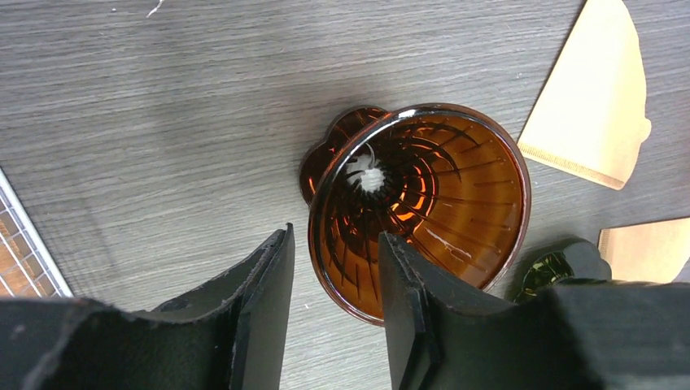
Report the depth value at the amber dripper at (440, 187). approx. 0.201 meters
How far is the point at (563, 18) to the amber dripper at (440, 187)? approx. 0.146 meters
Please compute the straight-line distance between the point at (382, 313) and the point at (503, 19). approx. 0.194 meters
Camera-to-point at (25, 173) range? approx. 0.185 meters
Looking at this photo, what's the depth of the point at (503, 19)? approx. 0.220 meters
